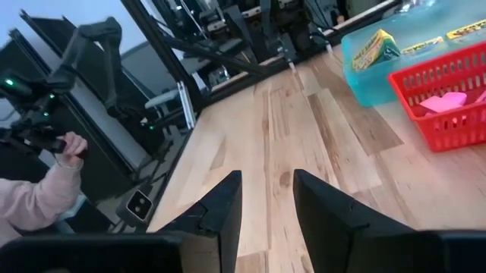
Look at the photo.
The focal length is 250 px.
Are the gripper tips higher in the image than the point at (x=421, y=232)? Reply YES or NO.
YES

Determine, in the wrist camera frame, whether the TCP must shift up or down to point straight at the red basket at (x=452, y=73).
up

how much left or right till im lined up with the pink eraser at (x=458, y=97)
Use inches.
right 9.5 in

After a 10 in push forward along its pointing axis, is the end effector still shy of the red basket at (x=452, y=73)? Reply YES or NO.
NO

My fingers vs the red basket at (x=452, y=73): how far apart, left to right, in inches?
right 9.5 in

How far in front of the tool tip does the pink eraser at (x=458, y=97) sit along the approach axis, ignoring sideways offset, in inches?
roughly 7.6 in

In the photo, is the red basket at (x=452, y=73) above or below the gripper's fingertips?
above

